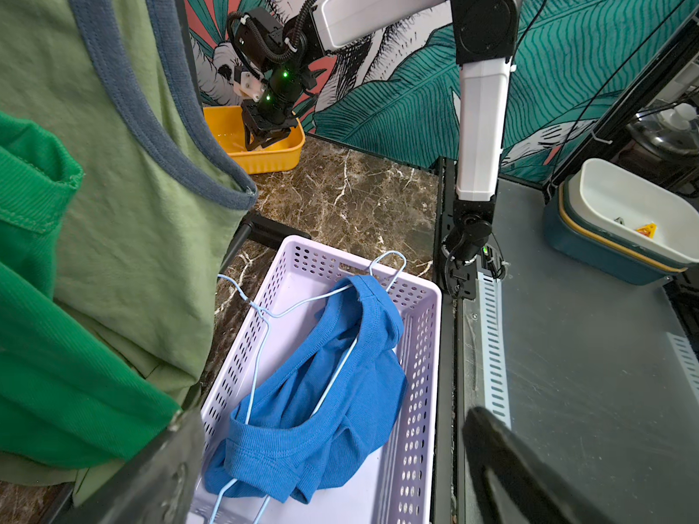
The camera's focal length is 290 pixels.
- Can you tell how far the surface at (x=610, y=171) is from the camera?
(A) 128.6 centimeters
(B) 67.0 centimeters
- (B)
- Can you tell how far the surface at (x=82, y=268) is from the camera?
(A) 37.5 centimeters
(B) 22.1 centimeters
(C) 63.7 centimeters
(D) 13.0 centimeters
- (B)
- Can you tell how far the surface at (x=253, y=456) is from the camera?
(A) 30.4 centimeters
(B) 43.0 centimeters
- (A)
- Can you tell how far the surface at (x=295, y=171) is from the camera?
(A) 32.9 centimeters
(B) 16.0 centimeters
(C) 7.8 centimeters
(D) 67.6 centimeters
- (D)
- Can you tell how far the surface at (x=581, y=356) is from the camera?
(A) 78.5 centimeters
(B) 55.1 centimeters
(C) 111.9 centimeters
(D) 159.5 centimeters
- (B)
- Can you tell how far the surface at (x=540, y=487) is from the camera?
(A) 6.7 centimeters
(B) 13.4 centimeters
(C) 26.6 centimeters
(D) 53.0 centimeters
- (A)
